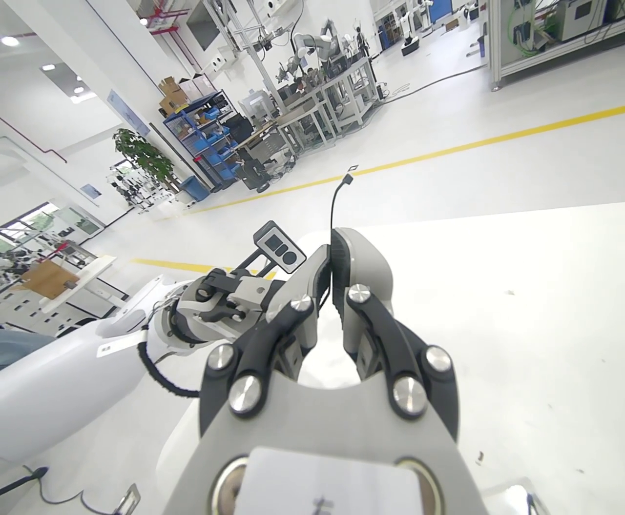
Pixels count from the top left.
1. Can you estimate how far point (243, 185) is from point (140, 45)?
[A] 0.8 m
[B] 2.8 m
[C] 1.5 m
[D] 0.5 m
B
2. Which sits further from the lens, point (243, 185) or point (557, 468)?
[A] point (243, 185)
[B] point (557, 468)
A
3. Checking: how far is point (558, 270) from my camera right now?
[A] 0.3 m
[B] 0.2 m
[C] 0.5 m
A
4. Is it more than 0.06 m from the camera to point (364, 375)?
[A] Yes
[B] No
A
5. From where this photo was taken, how far away is point (140, 45)?
[A] 3.8 m
[B] 6.7 m
A
